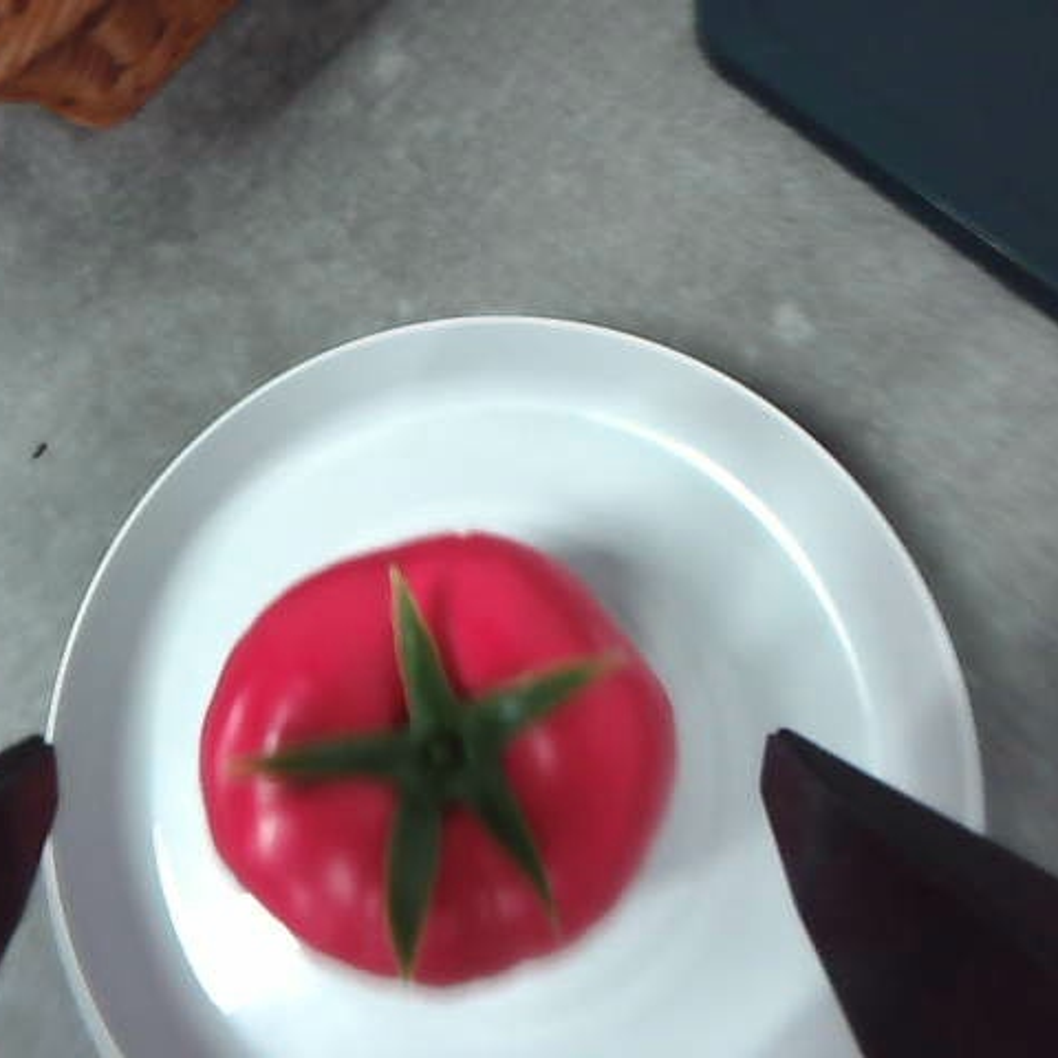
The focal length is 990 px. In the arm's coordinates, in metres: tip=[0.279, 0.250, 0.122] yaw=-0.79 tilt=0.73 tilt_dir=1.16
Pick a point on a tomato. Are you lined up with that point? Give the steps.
Tomato: pixel (437, 761)
Where the gripper would land if it went straight down: (476, 778)
Offset right in the image ≈ -0.006 m
Offset up in the image ≈ 0.003 m
Image right, in the arm's axes = (cos(yaw), sin(yaw)) = (cos(-0.79), sin(-0.79)) = (0.704, -0.710)
Image up, in the arm's axes = (-sin(yaw), cos(yaw)) = (0.710, 0.704)
Move = offset right × image right + offset up × image up = -0.006 × (0.704, -0.710) + 0.003 × (0.710, 0.704) = (-0.002, 0.006) m
New position = tip + move = (0.279, 0.250) + (-0.002, 0.006) = (0.277, 0.256) m
Distance to move = √((-0.002)² + 0.006²) = 0.006 m
Lined up (within 0.02 m)? 0.006 < 0.02, so yes
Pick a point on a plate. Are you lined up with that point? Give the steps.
Plate: pixel (746, 574)
Where the gripper would land if it went straight down: (476, 778)
Offset right in the image ≈ 0.043 m
Offset up in the image ≈ 0.043 m
Image right, in the arm's axes = (cos(yaw), sin(yaw)) = (cos(-0.79), sin(-0.79)) = (0.704, -0.710)
Image up, in the arm's axes = (-sin(yaw), cos(yaw)) = (0.710, 0.704)
Move = offset right × image right + offset up × image up = 0.043 × (0.704, -0.710) + 0.043 × (0.710, 0.704) = (0.061, 0.000) m
New position = tip + move = (0.279, 0.250) + (0.061, 0.000) = (0.340, 0.250) m
Distance to move = √(0.061² + 0.000²) = 0.061 m
Lined up (within 0.02 m)? 0.061 ≥ 0.02, so no
